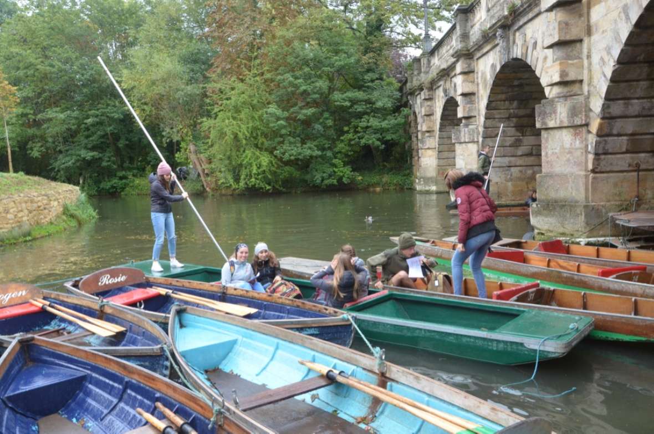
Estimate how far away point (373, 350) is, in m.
3.717
